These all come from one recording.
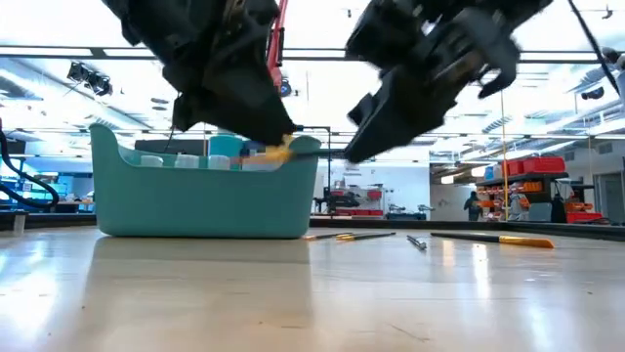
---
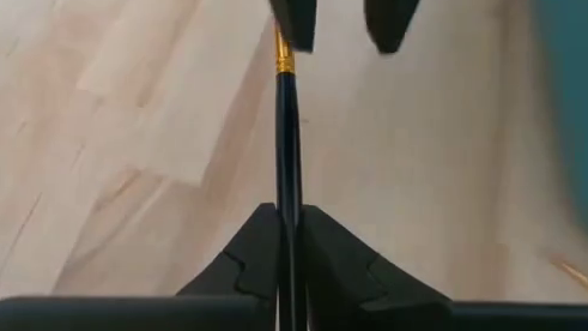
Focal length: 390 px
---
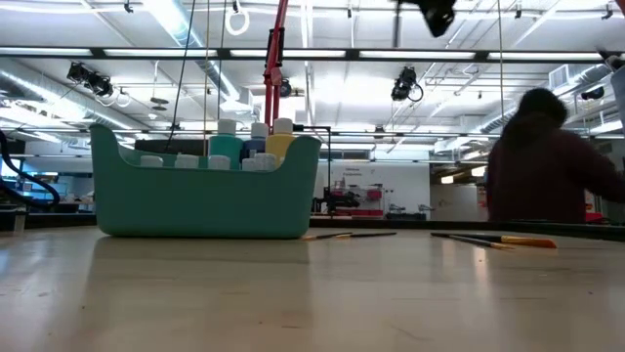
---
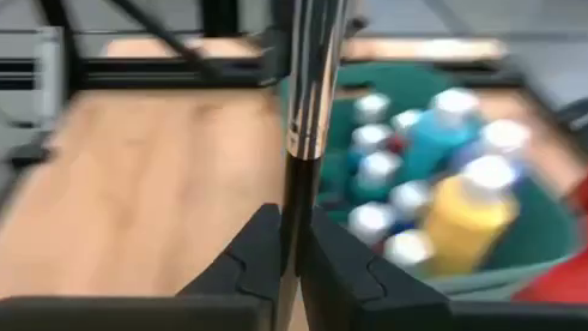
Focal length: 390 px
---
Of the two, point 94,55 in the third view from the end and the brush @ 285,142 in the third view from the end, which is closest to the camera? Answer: The brush @ 285,142 in the third view from the end.
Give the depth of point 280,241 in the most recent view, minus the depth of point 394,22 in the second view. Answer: -2 cm.
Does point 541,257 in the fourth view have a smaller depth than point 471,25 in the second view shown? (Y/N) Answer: N.
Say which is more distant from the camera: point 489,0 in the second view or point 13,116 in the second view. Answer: Point 489,0 in the second view.
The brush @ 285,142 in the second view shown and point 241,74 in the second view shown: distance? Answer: 11 cm.
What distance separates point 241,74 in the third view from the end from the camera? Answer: 21 cm.
